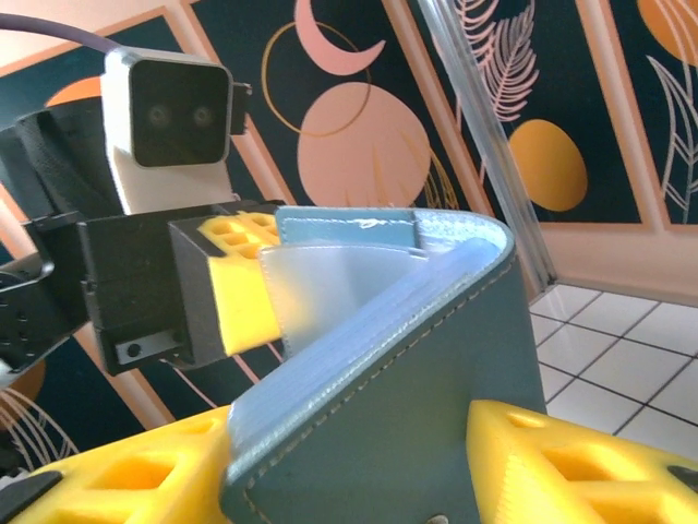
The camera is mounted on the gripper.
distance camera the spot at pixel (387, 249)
11.5 centimetres.
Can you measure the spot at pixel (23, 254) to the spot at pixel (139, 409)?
28.1 centimetres.
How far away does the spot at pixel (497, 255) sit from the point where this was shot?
8.9 centimetres.
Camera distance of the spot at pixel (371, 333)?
8.3 centimetres.
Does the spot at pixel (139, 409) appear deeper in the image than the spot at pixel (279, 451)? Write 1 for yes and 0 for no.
1
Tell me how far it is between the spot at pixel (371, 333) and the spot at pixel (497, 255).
3.1 centimetres.
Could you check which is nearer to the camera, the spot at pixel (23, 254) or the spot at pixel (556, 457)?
The spot at pixel (556, 457).
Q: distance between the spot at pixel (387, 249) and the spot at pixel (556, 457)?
6.2 centimetres.
